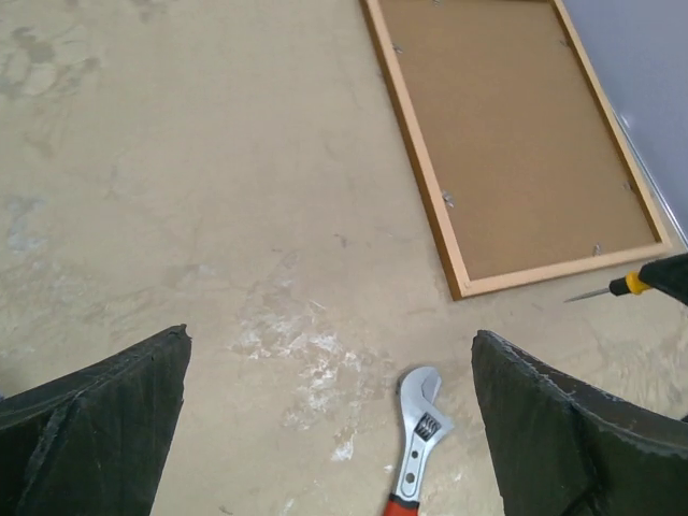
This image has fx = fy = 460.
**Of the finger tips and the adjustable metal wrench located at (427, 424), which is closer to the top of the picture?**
the finger tips

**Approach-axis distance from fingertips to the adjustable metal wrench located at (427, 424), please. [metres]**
0.097 m

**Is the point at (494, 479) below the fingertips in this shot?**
yes

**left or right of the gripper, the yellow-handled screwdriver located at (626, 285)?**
right

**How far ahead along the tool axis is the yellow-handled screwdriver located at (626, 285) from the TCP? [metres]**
0.142 m

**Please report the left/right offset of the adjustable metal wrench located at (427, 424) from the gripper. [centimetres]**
right by 7.6 cm

